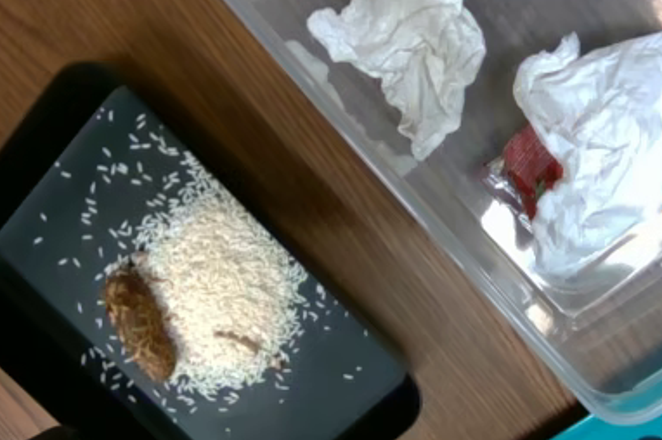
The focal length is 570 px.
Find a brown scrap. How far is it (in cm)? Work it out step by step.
Location: (142, 323)
Endpoints: (114, 274), (168, 377)
Size in the image = √((168 - 114)² + (377 - 274)²) = 116 px
Actual size ≈ 7.2 cm
Distance = focal length × actual size / size in the image = 570 × 7.2 / 116 = 35.4 cm
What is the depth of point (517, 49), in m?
0.298
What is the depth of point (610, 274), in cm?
31.8
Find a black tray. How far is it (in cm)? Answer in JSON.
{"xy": [7, 231], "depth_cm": 35.9}
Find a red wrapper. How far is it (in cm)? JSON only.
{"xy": [529, 163], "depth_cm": 27.6}
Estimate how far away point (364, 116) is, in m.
0.308
